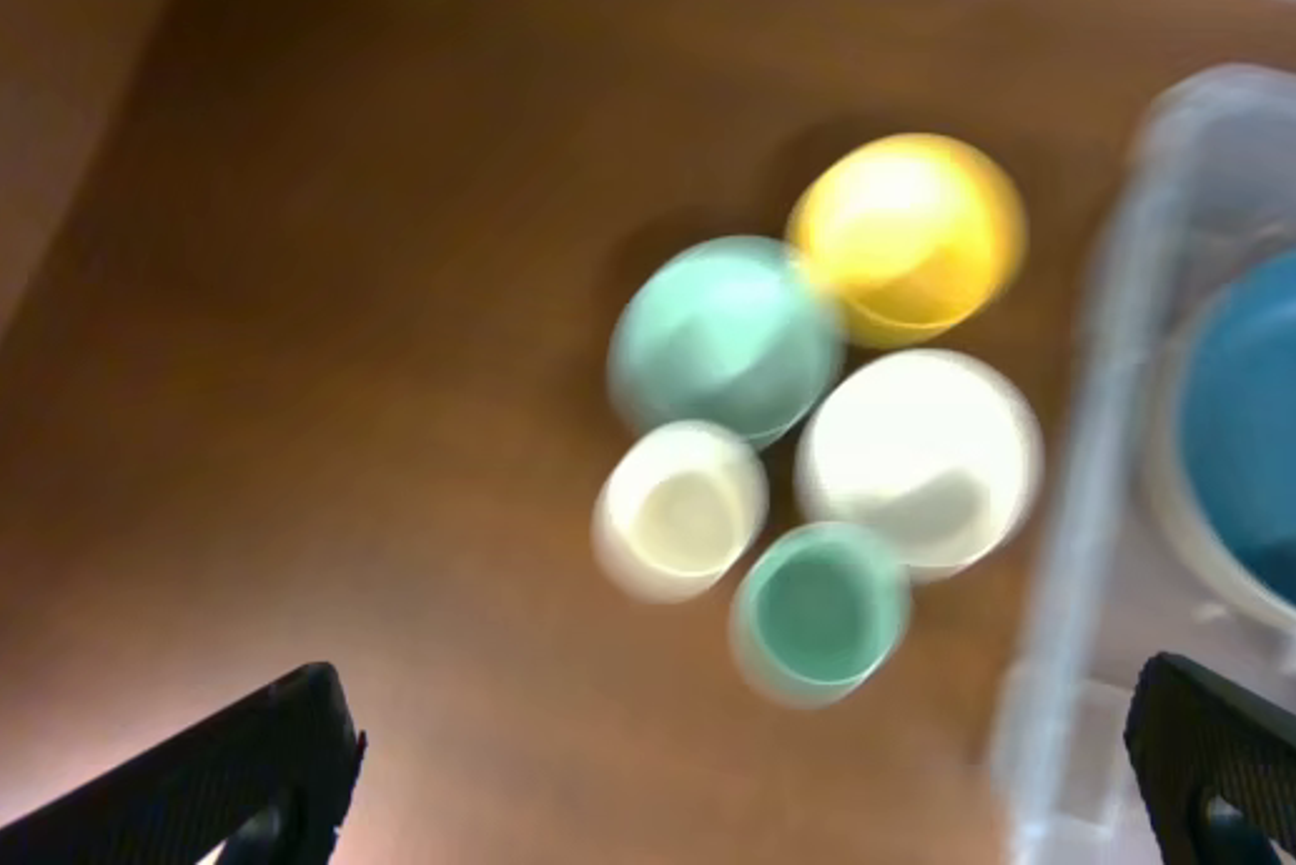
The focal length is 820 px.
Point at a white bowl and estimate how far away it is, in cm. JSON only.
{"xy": [918, 465], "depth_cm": 48.6}
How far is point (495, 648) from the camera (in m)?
0.480
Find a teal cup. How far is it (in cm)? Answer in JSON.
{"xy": [725, 342], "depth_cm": 50.9}
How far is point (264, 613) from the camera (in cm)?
49.3
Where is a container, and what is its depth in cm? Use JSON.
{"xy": [1287, 161], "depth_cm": 41.6}
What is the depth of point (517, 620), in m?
0.483
